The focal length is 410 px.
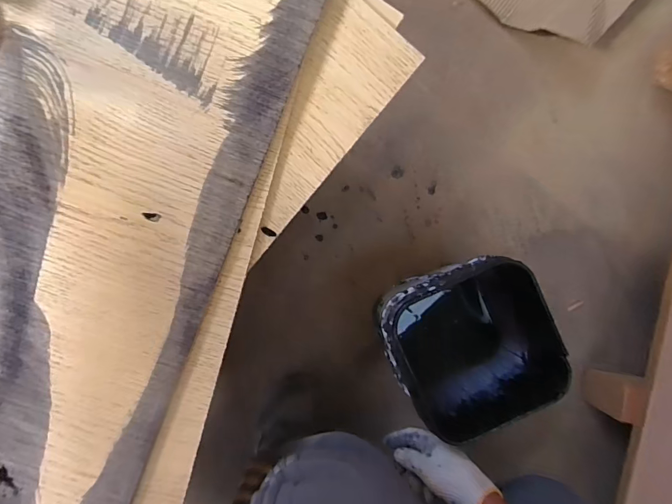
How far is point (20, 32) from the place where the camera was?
416mm

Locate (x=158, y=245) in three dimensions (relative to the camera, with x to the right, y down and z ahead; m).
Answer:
(-0.187, -0.007, 0.434)

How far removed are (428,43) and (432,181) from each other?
0.746ft

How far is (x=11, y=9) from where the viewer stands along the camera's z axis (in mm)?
414

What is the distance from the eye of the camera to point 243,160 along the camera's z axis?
0.437 m

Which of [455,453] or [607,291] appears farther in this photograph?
[607,291]

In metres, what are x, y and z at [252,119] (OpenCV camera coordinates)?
(-0.088, -0.140, 0.436)

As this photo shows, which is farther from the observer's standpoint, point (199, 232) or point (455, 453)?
point (455, 453)

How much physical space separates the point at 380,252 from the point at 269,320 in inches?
8.87

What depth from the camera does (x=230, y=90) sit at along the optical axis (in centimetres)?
43.3

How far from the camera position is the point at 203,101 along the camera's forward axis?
0.432 m

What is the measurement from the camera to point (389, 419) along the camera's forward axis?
0.667m

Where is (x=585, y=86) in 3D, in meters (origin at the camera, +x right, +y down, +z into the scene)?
(0.416, -0.276, 0.689)

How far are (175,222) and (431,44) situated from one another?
1.705ft

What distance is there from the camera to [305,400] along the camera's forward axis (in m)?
0.695

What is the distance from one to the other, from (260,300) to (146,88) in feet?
1.259

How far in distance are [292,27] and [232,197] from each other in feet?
0.625

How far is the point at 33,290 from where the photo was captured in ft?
1.386

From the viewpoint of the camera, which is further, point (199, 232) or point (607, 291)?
point (607, 291)

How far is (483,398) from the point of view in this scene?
2.006ft

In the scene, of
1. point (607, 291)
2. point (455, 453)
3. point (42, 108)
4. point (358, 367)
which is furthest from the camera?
point (607, 291)

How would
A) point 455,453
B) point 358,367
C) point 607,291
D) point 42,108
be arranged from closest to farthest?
point 42,108 → point 455,453 → point 358,367 → point 607,291

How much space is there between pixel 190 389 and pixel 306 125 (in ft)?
1.042
